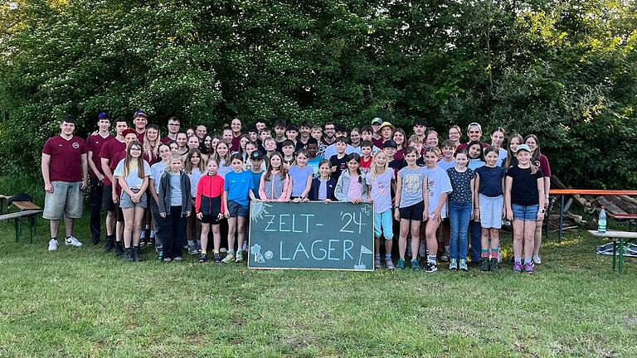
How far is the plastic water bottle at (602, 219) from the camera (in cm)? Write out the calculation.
Opposite edges: (602, 206), (602, 232)
Real size ~ 36.3 cm
Size in the image = 232 - 206 = 26 px
Focal length ~ 500 px
Distance from the camera = focal length * real size / size in the image = 500 * 36.3 / 26 = 698.1 cm
